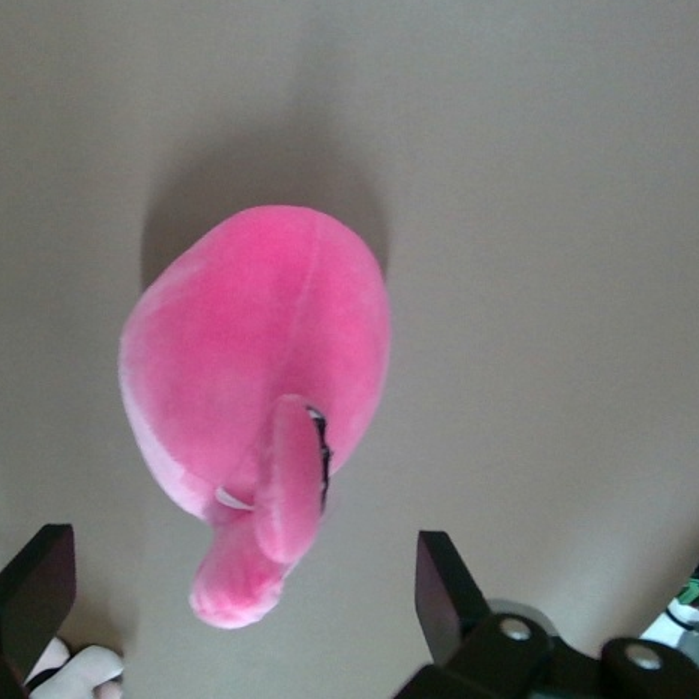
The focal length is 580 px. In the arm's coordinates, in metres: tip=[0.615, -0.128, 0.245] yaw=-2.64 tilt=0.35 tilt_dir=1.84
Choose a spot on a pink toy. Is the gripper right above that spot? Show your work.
Pink toy: at (253, 353)
Where the gripper would land: (266, 458)
Error right in the picture ≈ -0.009 m
Error up in the picture ≈ 0.022 m
Picture right, in the arm's axes = (cos(yaw), sin(yaw)) = (cos(-2.64), sin(-2.64)) = (-0.877, -0.481)
Picture up, in the arm's axes = (-sin(yaw), cos(yaw)) = (0.481, -0.877)
Move = error right × picture right + error up × picture up = -0.009 × (-0.877, -0.481) + 0.022 × (0.481, -0.877) = (0.018, -0.015) m
New position = tip + move = (0.615, -0.128) + (0.018, -0.015) = (0.633, -0.143) m
Distance to move = √(0.018² + (-0.015)²) = 0.023 m
Lined up (within 0.02 m)? 0.023 ≥ 0.02, so no
